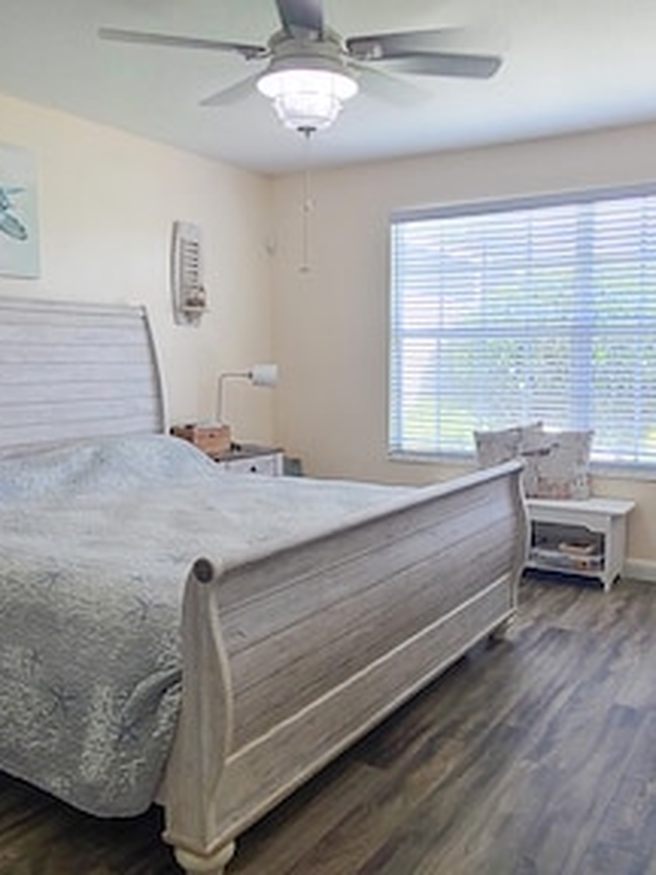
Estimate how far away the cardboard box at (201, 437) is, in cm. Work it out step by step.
Endpoints: (169, 432), (231, 434)
Actual size ≈ 34.8 cm
Size in the image = √((231 - 169)² + (434 - 432)²) = 62 px
Focal length ≈ 820 px
Depth = focal length × actual size / size in the image = 820 × 34.8 / 62 = 460.3 cm
